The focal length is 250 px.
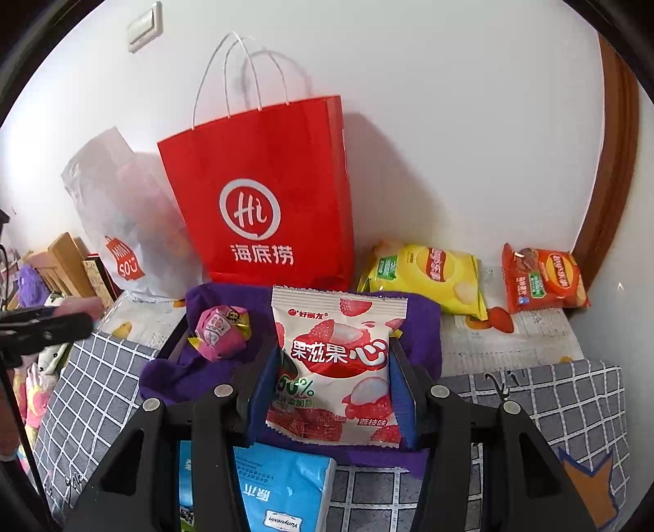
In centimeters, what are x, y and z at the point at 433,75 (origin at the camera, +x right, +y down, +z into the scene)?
(13.1, -26.2, 22.6)

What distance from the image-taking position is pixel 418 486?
16.3cm

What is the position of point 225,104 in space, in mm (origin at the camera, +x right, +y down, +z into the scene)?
(-158, -257, 282)

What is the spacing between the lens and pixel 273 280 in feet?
1.157

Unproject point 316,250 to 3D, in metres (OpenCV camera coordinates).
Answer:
(-0.019, -0.034, 0.303)

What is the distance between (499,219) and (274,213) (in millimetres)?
351

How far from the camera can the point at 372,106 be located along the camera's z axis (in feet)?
0.900

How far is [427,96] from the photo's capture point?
0.249m

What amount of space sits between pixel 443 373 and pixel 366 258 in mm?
229

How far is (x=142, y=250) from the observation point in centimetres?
30.8

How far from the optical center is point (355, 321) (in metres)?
0.115

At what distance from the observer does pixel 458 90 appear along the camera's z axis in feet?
0.759

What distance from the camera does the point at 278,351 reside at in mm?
109

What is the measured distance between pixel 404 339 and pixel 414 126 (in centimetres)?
28.0

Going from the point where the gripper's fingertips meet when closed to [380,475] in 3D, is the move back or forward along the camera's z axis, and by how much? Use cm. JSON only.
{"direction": "forward", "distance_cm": 4.9}

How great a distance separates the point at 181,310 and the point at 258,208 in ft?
0.798

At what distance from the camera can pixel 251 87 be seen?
266 mm

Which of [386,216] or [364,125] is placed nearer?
[364,125]

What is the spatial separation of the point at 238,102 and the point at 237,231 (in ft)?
0.643

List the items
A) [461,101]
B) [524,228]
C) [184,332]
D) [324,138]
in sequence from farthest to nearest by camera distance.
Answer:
[524,228]
[184,332]
[461,101]
[324,138]

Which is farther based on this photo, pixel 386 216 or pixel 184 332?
pixel 386 216

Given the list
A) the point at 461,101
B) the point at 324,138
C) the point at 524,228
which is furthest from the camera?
the point at 524,228

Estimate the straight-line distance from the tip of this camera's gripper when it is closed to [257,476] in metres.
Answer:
0.127

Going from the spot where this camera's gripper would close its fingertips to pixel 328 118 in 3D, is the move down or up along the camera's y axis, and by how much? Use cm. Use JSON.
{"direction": "up", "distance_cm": 18.0}

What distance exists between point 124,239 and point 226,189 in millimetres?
209

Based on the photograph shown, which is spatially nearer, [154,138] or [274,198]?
[274,198]

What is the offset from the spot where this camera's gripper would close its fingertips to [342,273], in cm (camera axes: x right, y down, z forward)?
(1.2, -4.3, 19.4)
